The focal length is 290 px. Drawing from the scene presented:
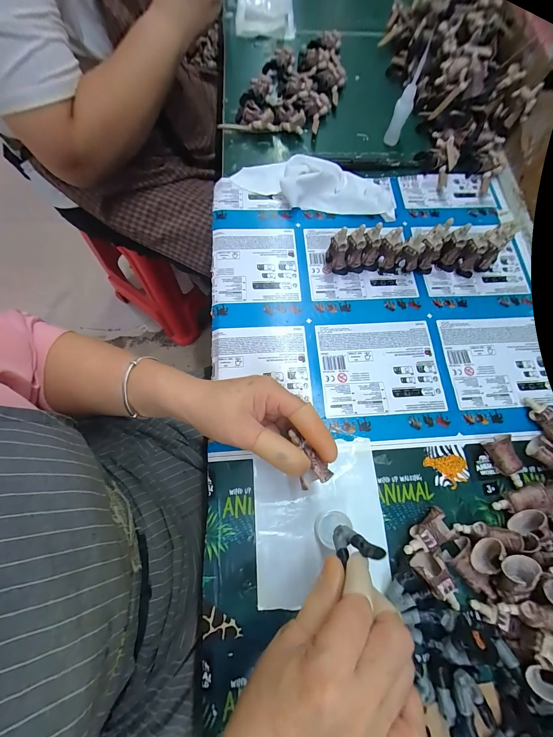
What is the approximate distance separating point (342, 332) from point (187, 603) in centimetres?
33.9

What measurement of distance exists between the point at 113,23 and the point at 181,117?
16.3 centimetres

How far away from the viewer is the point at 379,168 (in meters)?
0.417

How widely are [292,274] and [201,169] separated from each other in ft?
1.415

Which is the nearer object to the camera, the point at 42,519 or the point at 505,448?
the point at 42,519

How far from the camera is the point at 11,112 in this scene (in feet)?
1.198

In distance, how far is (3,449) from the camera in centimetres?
17.1

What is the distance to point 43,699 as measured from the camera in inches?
5.80

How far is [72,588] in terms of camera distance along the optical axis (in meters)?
0.170

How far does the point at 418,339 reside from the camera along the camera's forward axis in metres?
0.339

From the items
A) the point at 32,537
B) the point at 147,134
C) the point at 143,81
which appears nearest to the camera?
the point at 32,537

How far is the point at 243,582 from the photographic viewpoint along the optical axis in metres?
0.254

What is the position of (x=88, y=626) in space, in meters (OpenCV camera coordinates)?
(-0.112, 0.155, 0.173)

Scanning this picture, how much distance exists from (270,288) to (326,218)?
0.132 m

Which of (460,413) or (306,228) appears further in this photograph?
(306,228)

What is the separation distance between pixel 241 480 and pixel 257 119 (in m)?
0.485

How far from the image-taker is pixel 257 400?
0.763 feet

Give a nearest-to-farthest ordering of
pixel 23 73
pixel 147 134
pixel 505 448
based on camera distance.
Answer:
pixel 505 448
pixel 23 73
pixel 147 134

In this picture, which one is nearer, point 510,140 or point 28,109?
point 28,109

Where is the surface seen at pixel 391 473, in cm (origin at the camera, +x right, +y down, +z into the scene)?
(11.6, 10.7, 29.2)

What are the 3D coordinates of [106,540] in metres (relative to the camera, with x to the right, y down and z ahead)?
(-0.121, 0.122, 0.205)

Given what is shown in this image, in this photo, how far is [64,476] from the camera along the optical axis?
19.2 centimetres

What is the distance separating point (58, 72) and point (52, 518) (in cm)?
52.1
